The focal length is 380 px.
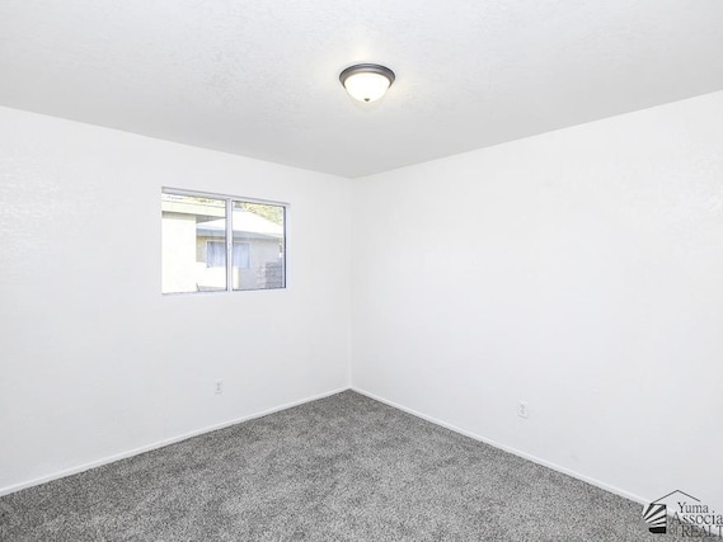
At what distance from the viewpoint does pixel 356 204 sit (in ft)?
14.9

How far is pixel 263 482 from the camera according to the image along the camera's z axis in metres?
2.66

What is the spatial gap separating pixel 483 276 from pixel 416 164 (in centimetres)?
132

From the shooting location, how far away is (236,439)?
3.29m

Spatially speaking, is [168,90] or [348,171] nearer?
[168,90]

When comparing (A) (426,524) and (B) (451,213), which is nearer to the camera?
(A) (426,524)

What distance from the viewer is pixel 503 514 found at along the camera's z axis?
2.37m

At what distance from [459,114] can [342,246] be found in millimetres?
2269

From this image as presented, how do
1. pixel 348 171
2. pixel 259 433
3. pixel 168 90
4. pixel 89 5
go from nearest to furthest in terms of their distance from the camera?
pixel 89 5, pixel 168 90, pixel 259 433, pixel 348 171

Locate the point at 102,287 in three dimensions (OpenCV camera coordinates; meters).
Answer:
(-1.93, 0.12, 2.83)

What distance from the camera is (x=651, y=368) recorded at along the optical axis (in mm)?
2454

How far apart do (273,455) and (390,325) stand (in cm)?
174

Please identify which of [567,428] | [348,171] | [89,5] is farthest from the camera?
[348,171]

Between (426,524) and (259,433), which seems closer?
(426,524)

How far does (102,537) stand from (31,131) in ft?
8.37

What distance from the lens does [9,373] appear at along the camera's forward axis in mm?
2473

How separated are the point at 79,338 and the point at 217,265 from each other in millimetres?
1224

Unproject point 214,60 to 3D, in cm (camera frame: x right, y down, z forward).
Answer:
(-72, -103, 186)

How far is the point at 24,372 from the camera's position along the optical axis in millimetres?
2529

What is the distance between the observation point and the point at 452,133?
294 centimetres

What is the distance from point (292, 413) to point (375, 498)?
158 centimetres

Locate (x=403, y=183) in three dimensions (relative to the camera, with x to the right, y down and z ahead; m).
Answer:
(0.43, -0.91, 3.99)

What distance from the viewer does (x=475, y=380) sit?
3393 millimetres
